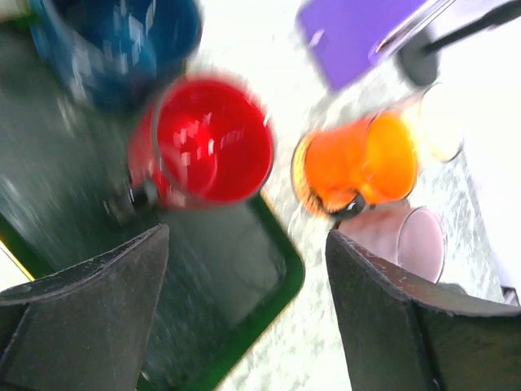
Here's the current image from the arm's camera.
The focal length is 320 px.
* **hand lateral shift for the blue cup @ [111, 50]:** 11.5 cm to the left
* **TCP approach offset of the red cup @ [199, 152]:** 12.3 cm
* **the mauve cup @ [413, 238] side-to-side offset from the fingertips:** 18.1 cm to the right
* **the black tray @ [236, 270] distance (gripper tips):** 16.3 cm
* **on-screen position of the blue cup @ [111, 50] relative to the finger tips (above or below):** above
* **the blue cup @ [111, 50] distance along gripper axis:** 16.7 cm
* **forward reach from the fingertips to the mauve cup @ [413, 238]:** 11.6 cm
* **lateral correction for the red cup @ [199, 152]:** 4.7 cm to the left
